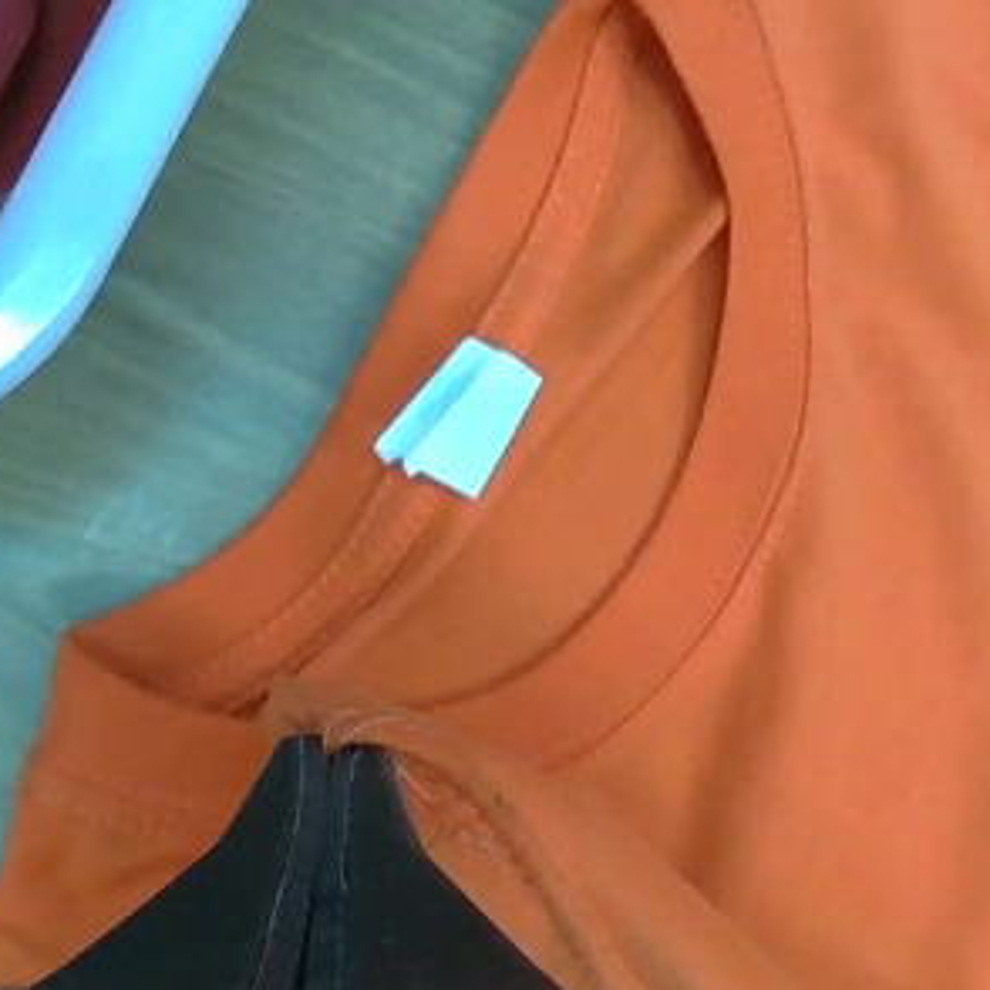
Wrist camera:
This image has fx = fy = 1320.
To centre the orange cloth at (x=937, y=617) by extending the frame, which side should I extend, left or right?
right
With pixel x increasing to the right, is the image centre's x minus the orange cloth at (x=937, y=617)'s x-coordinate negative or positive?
negative
